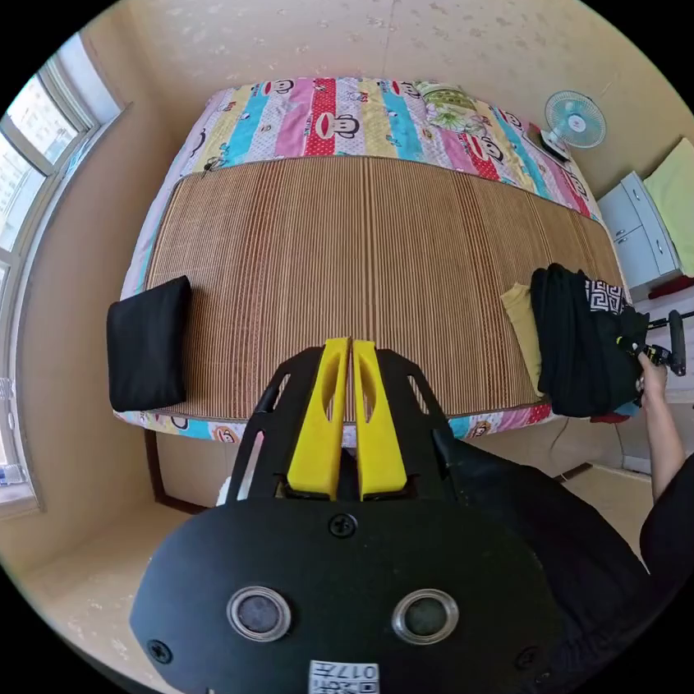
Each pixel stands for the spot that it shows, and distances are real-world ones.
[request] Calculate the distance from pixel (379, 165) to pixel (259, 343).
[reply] About 721 mm, straight-line.
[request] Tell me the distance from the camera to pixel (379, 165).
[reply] I'd say 665 mm.
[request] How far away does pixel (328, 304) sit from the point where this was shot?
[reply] Maybe 591 mm.
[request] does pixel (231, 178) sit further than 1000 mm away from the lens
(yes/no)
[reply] no
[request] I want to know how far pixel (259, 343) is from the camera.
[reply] Around 578 mm.
